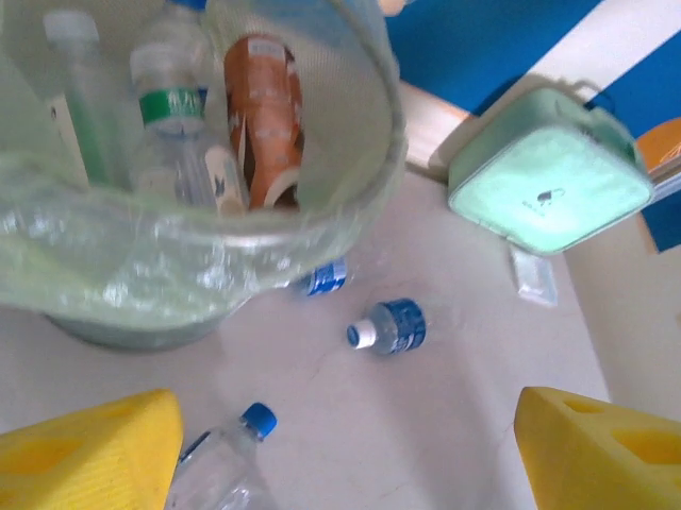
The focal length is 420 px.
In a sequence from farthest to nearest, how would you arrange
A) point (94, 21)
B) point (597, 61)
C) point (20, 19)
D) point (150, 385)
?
point (597, 61) → point (150, 385) → point (94, 21) → point (20, 19)

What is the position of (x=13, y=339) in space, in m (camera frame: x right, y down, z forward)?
(-0.281, 0.073, 0.355)

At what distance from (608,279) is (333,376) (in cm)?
65.9

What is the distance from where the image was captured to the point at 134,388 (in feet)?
1.254

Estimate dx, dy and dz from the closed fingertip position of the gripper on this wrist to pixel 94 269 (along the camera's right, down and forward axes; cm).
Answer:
(-9.2, -2.9, 5.9)

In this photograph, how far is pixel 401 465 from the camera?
47.3 cm

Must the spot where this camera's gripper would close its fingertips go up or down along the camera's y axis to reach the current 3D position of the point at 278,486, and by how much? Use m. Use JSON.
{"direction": "down", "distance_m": 0.190}

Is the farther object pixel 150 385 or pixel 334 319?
pixel 334 319

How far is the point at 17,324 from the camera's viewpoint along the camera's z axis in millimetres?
361

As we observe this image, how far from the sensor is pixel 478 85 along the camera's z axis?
60.5 cm

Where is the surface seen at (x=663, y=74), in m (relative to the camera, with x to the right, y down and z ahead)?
(0.462, -0.258, 0.594)

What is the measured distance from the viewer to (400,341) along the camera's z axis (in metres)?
0.485

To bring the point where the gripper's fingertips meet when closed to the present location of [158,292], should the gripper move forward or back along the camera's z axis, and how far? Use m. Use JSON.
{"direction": "forward", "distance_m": 0.074}

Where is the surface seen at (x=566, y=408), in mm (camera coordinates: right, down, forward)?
(42, 29, 78)

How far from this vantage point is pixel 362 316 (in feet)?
1.768

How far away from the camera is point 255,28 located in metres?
0.325

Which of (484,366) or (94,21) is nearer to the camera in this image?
(94,21)

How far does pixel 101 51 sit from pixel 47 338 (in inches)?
9.79

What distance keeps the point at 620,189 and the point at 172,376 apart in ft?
2.163

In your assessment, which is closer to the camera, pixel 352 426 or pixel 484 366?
pixel 352 426

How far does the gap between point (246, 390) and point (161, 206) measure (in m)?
0.315

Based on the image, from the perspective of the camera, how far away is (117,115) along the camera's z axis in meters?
0.288

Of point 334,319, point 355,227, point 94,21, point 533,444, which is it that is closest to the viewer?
point 533,444

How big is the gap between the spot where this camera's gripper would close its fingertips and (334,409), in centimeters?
39.7

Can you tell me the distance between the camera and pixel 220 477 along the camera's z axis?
1.253ft

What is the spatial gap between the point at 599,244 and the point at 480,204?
0.358 meters

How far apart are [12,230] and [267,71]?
0.695ft
